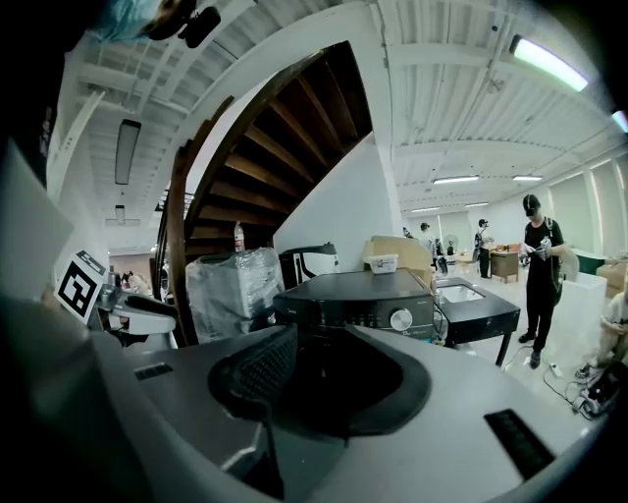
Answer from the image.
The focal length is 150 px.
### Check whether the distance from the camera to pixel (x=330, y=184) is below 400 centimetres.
Yes.

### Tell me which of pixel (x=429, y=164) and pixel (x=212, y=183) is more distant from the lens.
pixel (x=429, y=164)

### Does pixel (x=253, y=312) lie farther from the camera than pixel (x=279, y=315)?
Yes.

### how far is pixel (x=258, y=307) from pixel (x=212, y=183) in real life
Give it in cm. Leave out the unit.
103.7

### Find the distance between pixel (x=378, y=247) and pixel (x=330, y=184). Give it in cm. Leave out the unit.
114.6

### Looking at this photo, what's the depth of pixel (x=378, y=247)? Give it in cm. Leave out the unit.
127.3

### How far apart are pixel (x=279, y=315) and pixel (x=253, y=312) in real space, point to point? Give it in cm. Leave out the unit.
33.0

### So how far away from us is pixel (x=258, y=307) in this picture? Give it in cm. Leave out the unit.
85.4

